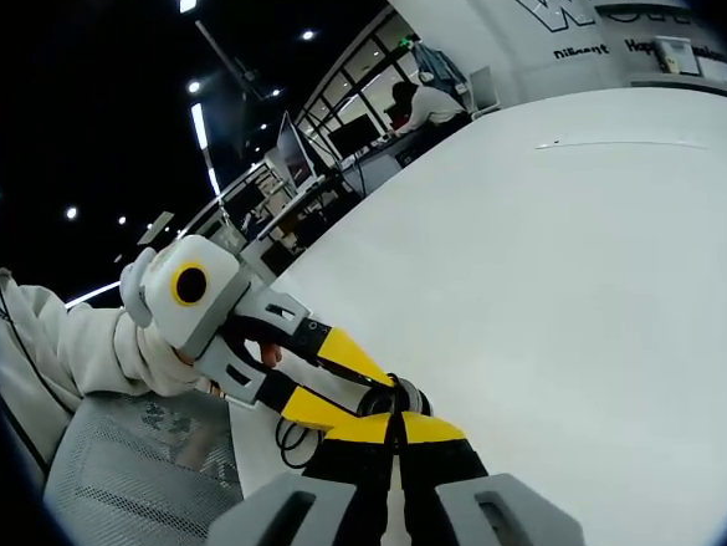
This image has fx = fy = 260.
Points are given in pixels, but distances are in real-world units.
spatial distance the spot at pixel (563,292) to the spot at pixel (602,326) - 3.8 centimetres
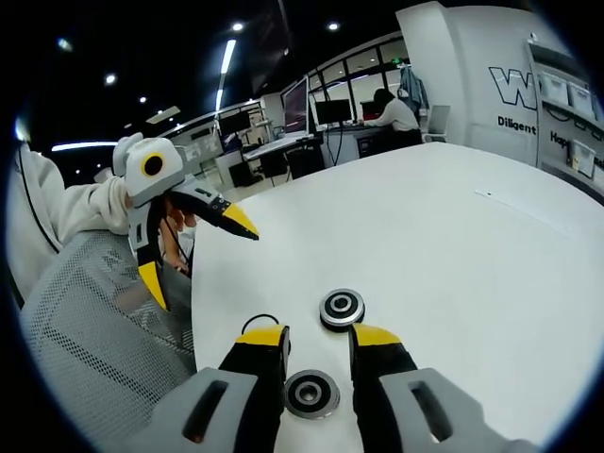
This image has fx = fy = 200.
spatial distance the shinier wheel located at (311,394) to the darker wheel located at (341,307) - 8.4 centimetres
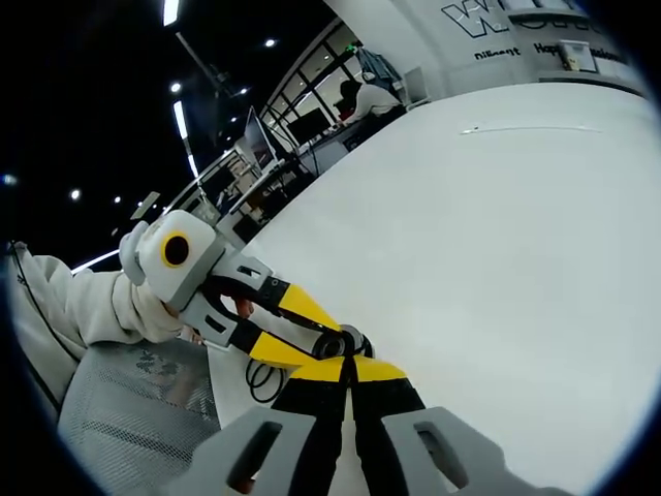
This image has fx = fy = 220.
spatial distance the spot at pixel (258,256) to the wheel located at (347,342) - 35.9 centimetres
